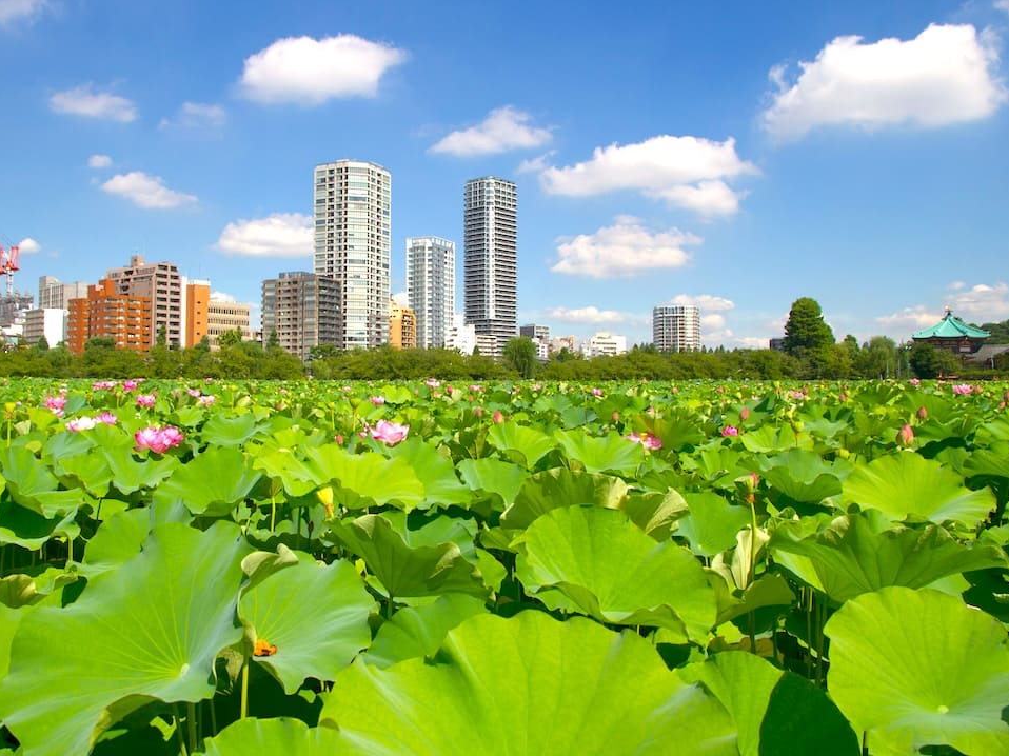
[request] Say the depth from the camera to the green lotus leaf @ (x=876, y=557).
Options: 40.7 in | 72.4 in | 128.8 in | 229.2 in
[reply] 72.4 in
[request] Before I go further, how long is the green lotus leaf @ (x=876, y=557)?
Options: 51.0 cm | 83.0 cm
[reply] 51.0 cm
